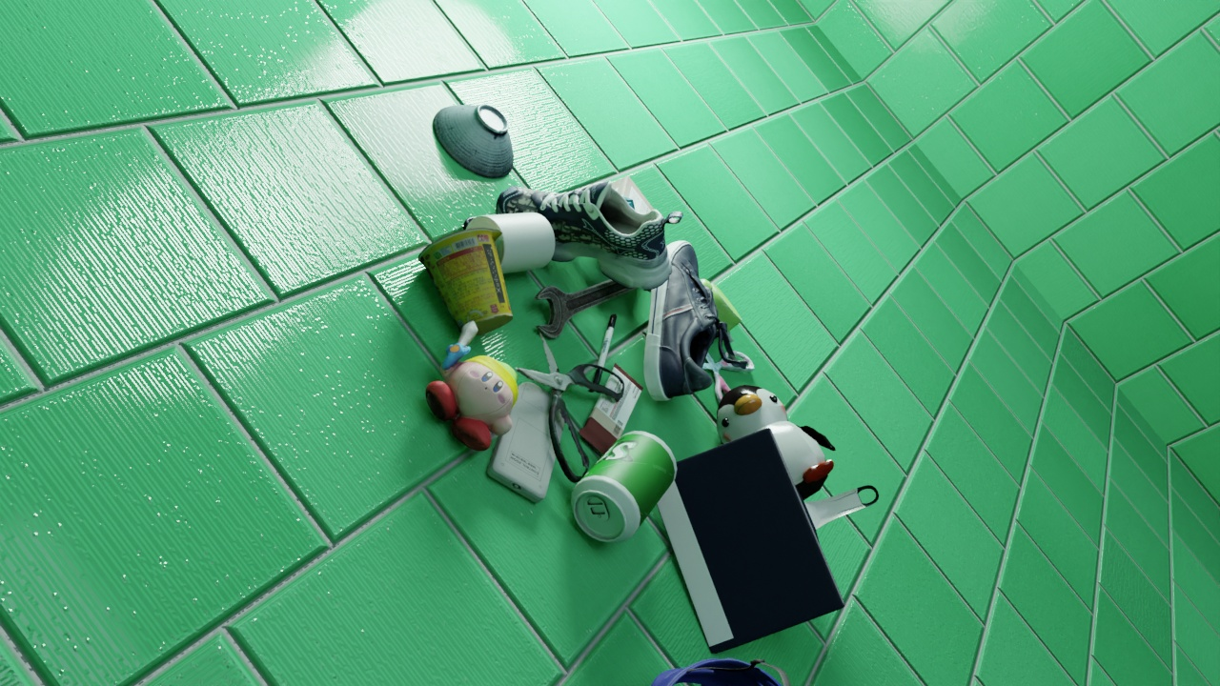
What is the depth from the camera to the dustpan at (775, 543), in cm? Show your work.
Opposite edges: (675, 560), (875, 488)
Real size across the line of sight ~ 27.3 cm
Apparent size = sqrt((875 - 675)**2 + (560 - 488)**2) = 213 px
Focal length ~ 870 px
Depth = focal length * real size / apparent size = 870 * 27.3 / 213 = 111.5 cm
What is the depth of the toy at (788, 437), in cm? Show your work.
Opposite edges: (719, 398), (828, 474)
Real size across the line of sight ~ 19.4 cm
Apparent size = sqrt((828 - 719)**2 + (474 - 398)**2) = 133 px
Depth = focal length * real size / apparent size = 870 * 19.4 / 133 = 126.9 cm
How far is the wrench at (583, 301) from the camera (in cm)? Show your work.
Opposite edges: (539, 334), (620, 283)
Real size across the line of sight ~ 13.7 cm
Apparent size = sqrt((620 - 539)**2 + (334 - 283)**2) = 96 px
Depth = focal length * real size / apparent size = 870 * 13.7 / 96 = 124.2 cm
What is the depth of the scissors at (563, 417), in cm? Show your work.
Opposite edges: (612, 372), (564, 475)
Real size across the line of sight ~ 14.3 cm
Apparent size = sqrt((612 - 564)**2 + (475 - 372)**2) = 114 px
Depth = focal length * real size / apparent size = 870 * 14.3 / 114 = 109.1 cm
